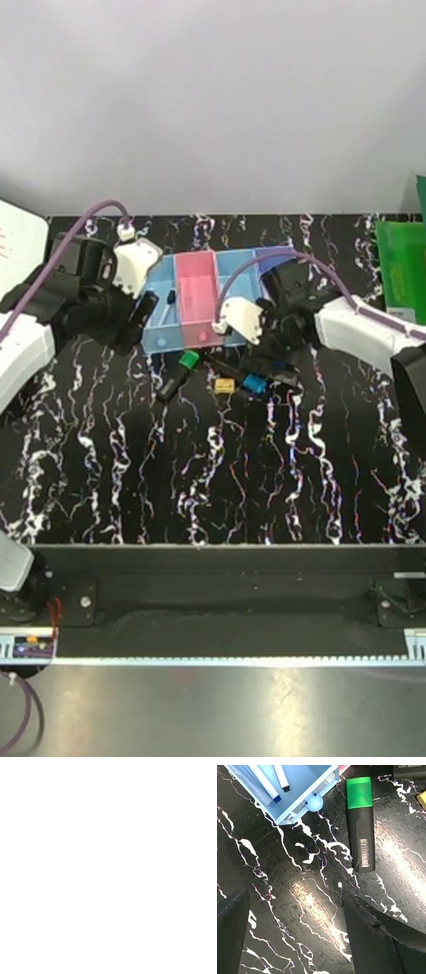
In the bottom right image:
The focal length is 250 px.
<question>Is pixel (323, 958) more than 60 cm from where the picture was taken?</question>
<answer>No</answer>
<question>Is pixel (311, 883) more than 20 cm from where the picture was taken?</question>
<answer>Yes</answer>
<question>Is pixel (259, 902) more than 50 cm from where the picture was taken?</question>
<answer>No</answer>
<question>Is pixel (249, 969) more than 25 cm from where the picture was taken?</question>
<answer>Yes</answer>
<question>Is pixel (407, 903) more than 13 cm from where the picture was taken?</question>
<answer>Yes</answer>
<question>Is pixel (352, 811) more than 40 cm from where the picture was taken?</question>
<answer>No</answer>
